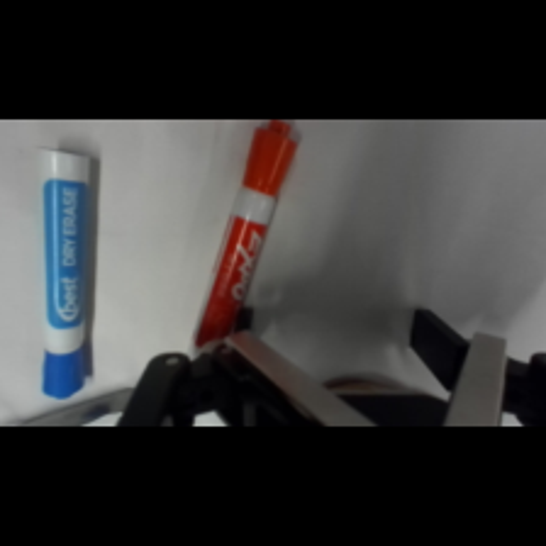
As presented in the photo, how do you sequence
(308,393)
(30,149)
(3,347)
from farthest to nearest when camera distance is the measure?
(3,347) > (30,149) > (308,393)

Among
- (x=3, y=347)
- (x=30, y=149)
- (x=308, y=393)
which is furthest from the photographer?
(x=3, y=347)

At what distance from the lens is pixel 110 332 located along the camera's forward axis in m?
0.143

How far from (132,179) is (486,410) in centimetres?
14.5

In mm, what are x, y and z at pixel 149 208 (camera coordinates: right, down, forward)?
(-54, -30, 128)

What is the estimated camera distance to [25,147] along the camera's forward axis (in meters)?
0.122

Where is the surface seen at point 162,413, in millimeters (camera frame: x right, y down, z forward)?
(-30, 36, 78)

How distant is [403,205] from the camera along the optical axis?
12.9 centimetres

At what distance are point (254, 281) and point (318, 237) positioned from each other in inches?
1.42

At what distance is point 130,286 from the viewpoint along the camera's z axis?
13.7cm

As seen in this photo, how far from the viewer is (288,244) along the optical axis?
0.134 metres

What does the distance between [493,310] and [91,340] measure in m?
0.196

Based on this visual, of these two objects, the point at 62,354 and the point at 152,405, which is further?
the point at 62,354

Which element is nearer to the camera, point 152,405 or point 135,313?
point 152,405

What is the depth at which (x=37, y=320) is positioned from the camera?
142 mm

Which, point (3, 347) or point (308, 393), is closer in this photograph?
point (308, 393)

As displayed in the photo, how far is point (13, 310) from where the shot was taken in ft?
0.461

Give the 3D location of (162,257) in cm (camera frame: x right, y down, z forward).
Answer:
(-5.1, -0.9, 13.4)

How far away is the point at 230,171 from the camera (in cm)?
12.5

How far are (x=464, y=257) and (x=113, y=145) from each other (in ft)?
0.527

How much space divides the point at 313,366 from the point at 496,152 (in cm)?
12.6

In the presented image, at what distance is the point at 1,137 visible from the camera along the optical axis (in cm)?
12.1
